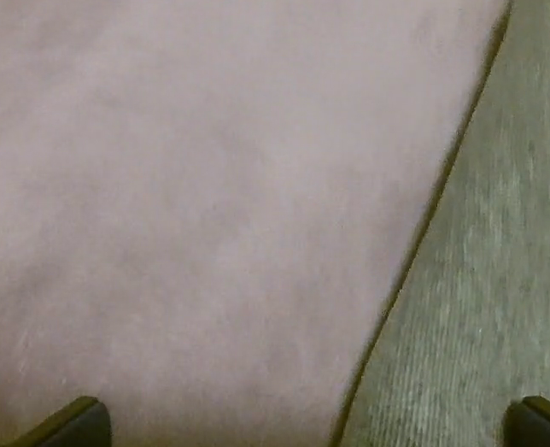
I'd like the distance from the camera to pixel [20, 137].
7.1 in
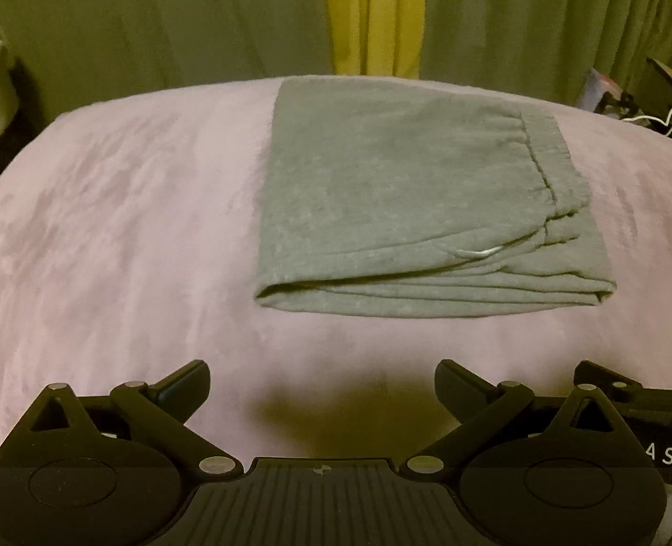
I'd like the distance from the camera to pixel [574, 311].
11.8 in
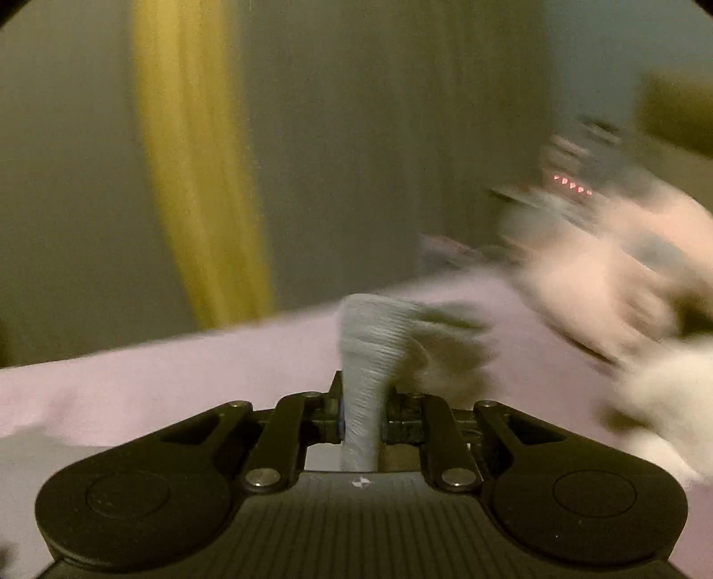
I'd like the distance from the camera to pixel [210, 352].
18.1 in
